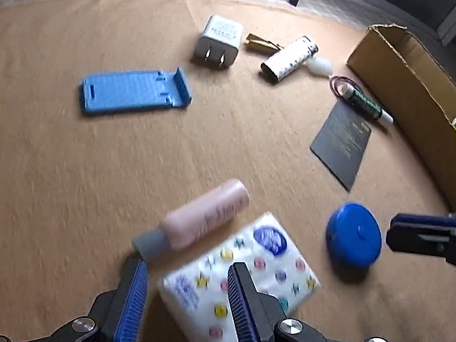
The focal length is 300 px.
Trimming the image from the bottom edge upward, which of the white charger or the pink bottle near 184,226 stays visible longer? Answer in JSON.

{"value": "the white charger"}

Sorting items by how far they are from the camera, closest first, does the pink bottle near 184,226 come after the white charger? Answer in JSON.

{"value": "no"}

